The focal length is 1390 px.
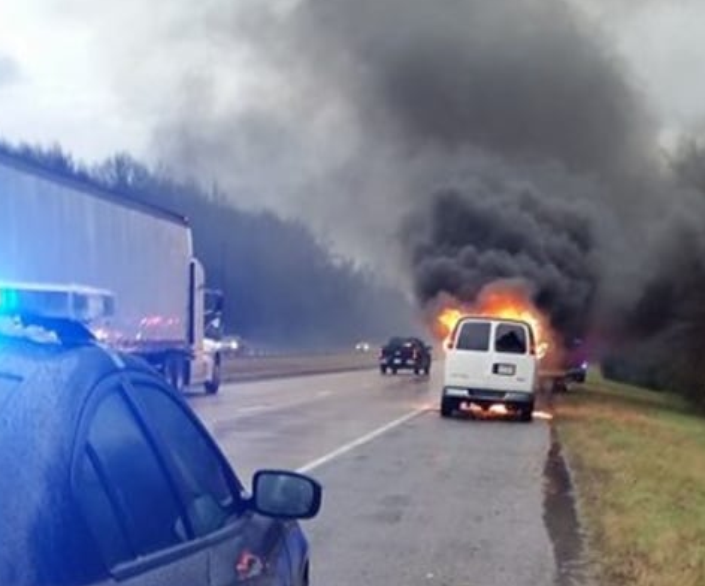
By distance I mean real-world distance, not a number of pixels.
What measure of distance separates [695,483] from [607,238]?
31.3 metres

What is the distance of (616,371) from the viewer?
52.3 meters

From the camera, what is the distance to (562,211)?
146 ft

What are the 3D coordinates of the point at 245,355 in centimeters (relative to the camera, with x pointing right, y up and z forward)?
(-474, -274, 6178)

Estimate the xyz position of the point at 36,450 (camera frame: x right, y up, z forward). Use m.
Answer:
(-0.57, -0.29, 2.54)

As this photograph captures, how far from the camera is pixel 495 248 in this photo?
4353cm

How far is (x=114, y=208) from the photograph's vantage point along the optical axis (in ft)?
71.2

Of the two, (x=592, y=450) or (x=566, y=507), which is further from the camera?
(x=592, y=450)

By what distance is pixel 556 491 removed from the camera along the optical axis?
14263 millimetres

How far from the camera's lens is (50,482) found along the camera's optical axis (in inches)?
99.1

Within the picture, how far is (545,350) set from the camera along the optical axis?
1492 inches

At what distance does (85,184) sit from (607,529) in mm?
11354

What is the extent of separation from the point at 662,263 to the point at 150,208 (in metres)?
23.5

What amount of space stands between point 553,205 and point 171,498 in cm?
4199

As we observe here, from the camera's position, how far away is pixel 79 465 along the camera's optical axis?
2683 mm

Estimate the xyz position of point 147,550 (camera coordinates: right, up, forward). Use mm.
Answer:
(-436, -546, 2977)

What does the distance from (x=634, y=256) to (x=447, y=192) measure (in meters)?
6.38

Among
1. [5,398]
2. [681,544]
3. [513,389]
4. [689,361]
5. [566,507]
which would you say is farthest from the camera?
[689,361]

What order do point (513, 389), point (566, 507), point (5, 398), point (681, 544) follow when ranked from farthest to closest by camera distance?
point (513, 389) → point (566, 507) → point (681, 544) → point (5, 398)

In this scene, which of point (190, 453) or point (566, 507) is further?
point (566, 507)

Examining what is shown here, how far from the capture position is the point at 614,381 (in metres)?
54.3

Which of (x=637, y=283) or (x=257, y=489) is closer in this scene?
(x=257, y=489)

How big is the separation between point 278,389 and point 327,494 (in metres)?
20.7
